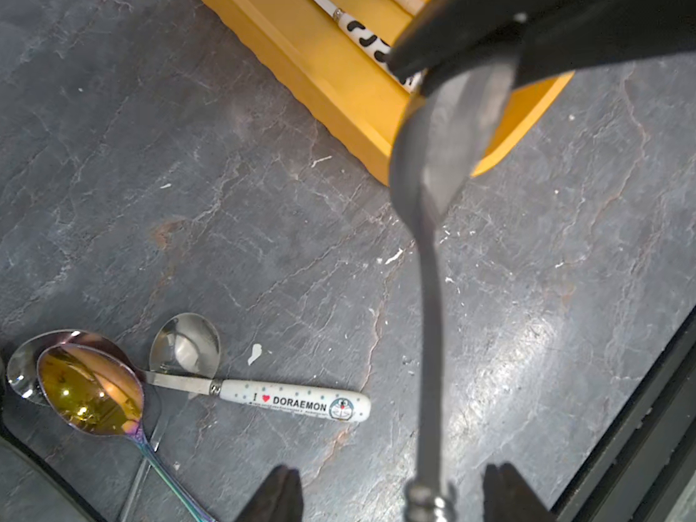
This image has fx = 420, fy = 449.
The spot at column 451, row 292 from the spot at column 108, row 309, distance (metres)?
roughly 0.198 metres
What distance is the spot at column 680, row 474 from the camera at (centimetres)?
roughly 26.0 centimetres
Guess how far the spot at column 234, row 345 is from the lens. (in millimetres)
roughly 249 millimetres
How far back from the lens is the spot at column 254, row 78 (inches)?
roughly 10.7 inches
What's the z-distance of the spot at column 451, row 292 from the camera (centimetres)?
roughly 26.6 centimetres
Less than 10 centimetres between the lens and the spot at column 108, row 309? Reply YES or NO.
NO
